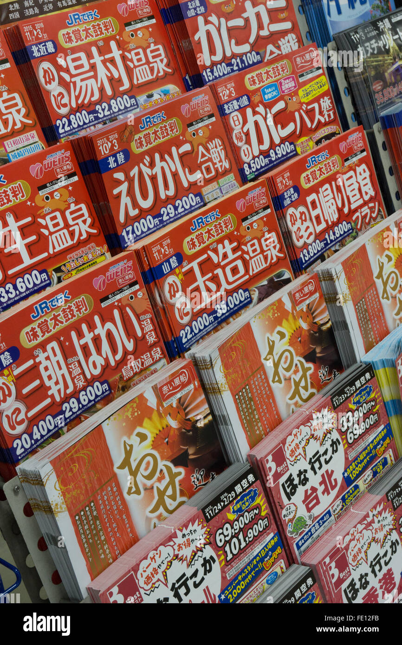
At what distance from the camera does the glossy magazine cover at pixel (132, 469) appear? (Unit: centimetres) Answer: 110.3 centimetres from the camera.
